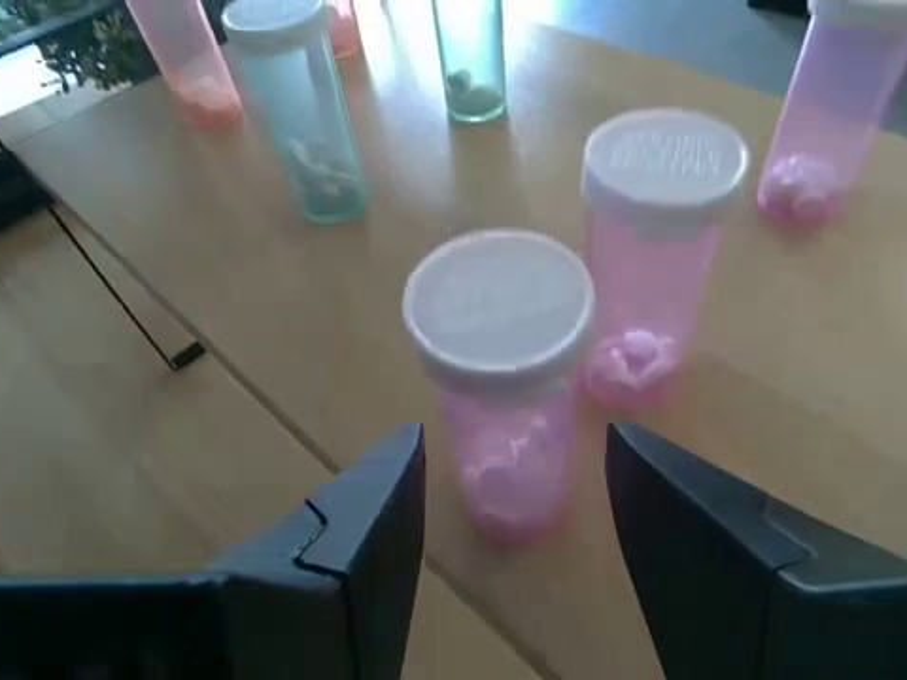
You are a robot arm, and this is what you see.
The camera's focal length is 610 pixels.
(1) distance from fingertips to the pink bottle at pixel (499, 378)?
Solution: ~3.5 centimeters.
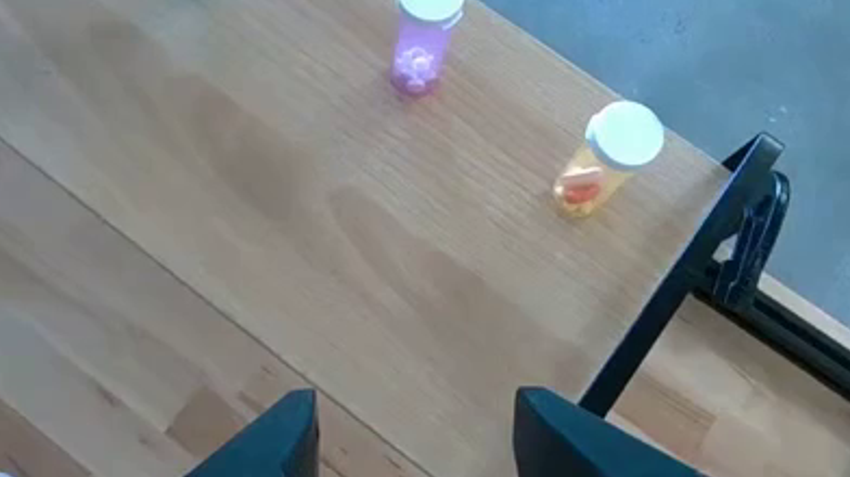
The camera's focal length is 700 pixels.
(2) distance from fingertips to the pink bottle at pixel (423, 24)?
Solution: ~20.8 centimeters.
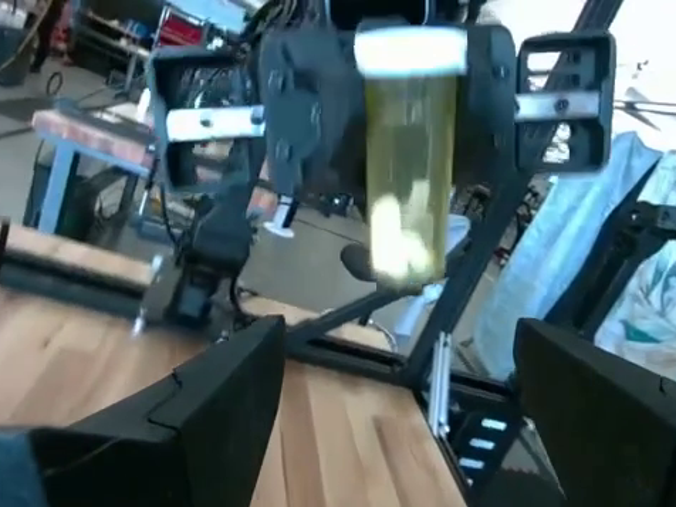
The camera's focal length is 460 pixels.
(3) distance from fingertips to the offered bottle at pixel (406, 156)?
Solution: ~5.8 centimeters.
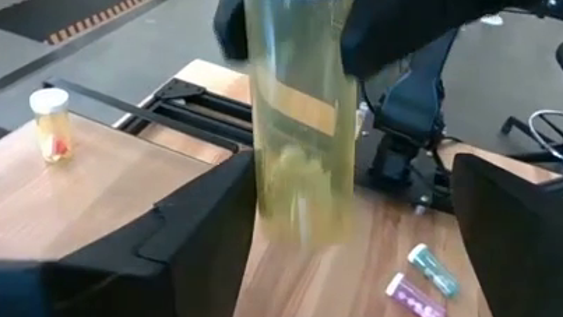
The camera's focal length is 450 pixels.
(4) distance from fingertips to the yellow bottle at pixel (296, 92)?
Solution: ~2.8 centimeters.
